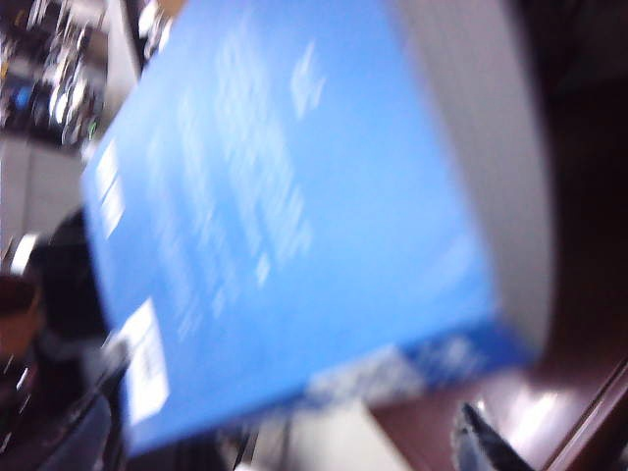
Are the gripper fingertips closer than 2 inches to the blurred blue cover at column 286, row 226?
nope
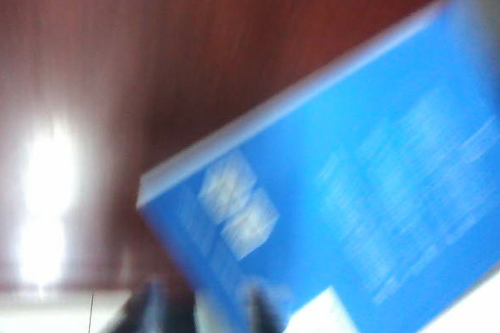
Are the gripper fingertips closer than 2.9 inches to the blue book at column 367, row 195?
nope
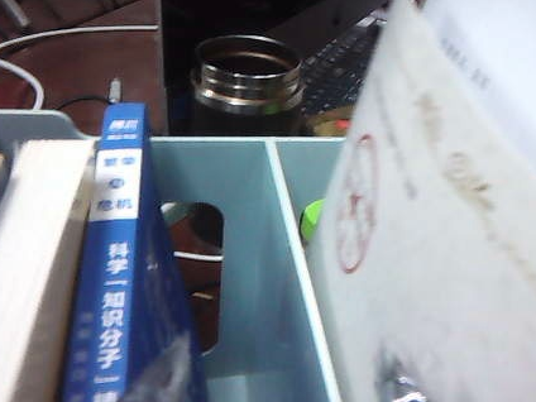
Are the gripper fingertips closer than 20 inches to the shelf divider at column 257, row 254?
yep
